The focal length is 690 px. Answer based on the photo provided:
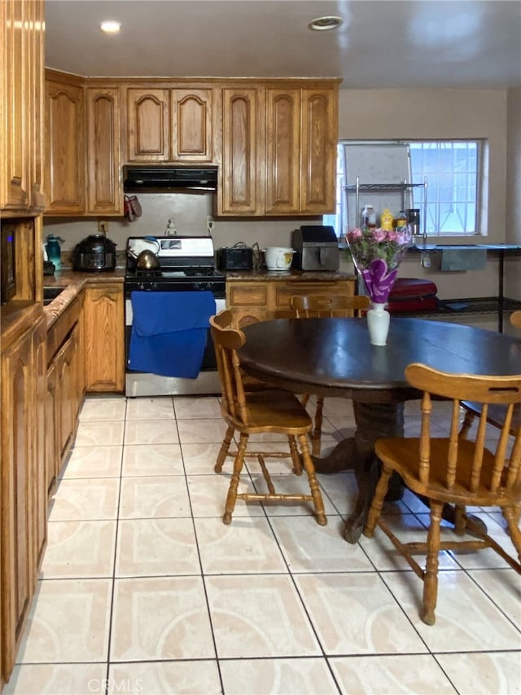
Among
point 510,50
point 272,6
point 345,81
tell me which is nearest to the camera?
point 272,6

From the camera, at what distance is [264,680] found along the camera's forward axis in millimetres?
1860

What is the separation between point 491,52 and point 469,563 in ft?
10.4

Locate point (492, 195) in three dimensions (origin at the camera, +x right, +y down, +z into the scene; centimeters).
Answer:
(187, -122, 554)

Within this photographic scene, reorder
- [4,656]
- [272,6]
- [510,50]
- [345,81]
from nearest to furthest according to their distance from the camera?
1. [4,656]
2. [272,6]
3. [510,50]
4. [345,81]

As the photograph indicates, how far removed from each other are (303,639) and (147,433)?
2.14 metres

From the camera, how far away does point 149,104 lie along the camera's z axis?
4.76 meters

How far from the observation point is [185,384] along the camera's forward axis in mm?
4777

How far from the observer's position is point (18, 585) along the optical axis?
6.03 feet

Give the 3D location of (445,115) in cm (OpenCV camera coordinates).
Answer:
(144, -181, 535)

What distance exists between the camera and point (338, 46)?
3957 mm

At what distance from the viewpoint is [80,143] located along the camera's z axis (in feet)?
15.4

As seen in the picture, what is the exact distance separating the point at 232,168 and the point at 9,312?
10.3 feet

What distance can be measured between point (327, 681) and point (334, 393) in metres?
0.89

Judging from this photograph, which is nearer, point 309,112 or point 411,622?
point 411,622

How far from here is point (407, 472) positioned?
224 centimetres

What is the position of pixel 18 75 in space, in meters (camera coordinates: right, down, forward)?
(-0.62, -0.70, 1.76)

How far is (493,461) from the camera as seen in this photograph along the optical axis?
2398 mm

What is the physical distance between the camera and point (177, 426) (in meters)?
4.12

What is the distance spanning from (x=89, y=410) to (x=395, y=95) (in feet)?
10.7

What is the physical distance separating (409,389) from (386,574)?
67cm

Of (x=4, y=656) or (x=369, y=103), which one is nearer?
(x=4, y=656)
